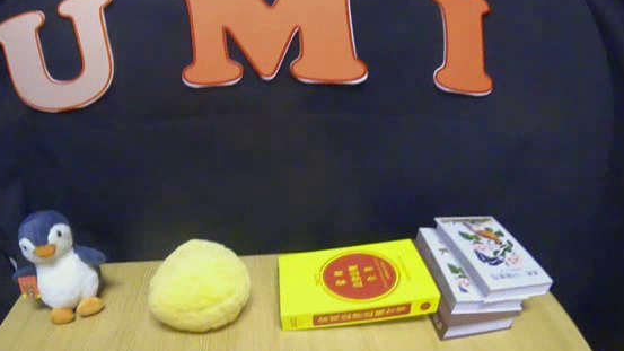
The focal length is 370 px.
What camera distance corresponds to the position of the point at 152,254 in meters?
0.856

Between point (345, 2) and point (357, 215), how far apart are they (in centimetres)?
54.6

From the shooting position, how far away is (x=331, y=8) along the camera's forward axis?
0.710 metres

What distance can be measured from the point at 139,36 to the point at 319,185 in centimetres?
54.1

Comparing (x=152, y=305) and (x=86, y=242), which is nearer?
(x=152, y=305)

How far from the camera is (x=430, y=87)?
0.793 m

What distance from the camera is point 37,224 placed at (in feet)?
1.648

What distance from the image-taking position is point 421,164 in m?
0.847

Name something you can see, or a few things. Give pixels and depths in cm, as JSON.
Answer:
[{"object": "yellow book", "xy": [356, 284], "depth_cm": 60.6}, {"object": "penguin plush", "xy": [59, 266], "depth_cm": 51.9}, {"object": "yellow fluffy ball", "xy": [199, 286], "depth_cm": 51.0}]

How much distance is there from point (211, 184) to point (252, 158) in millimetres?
116

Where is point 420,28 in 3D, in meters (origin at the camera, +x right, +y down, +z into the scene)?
(0.265, -0.382, 0.746)

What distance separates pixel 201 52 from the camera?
0.714 metres

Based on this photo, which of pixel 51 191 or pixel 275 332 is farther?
pixel 51 191

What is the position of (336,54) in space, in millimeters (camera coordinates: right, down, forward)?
(68, -290, 745)

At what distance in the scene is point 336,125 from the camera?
80.1 centimetres

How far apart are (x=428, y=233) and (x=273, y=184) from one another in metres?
0.363

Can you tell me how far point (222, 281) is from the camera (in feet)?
1.741
